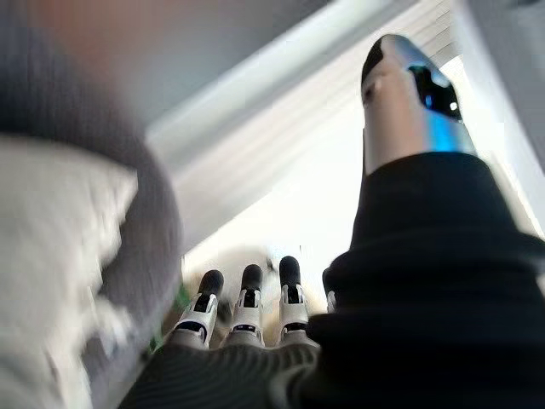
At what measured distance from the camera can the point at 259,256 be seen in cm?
170.5

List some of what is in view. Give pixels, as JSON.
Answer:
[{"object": "cushion", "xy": [52, 256]}]
